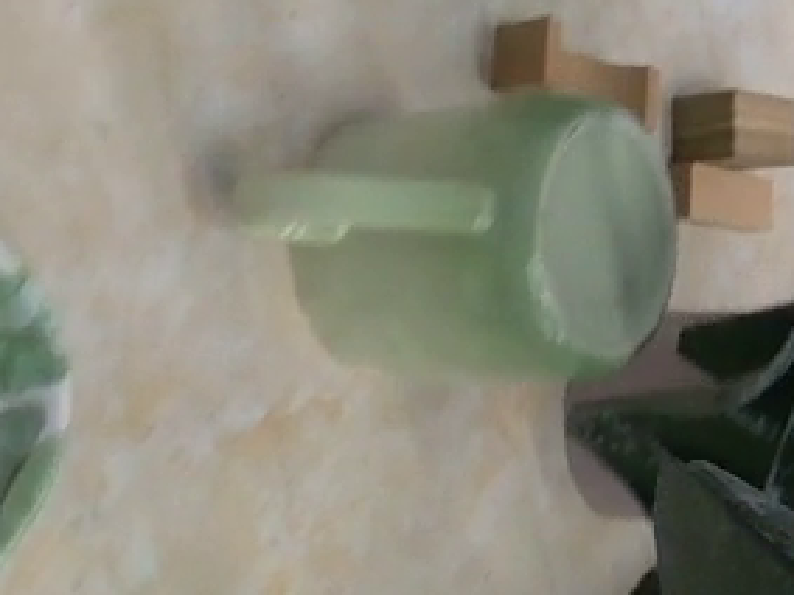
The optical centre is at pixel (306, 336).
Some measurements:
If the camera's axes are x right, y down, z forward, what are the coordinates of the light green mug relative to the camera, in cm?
[4.5, -3.1, 32.8]

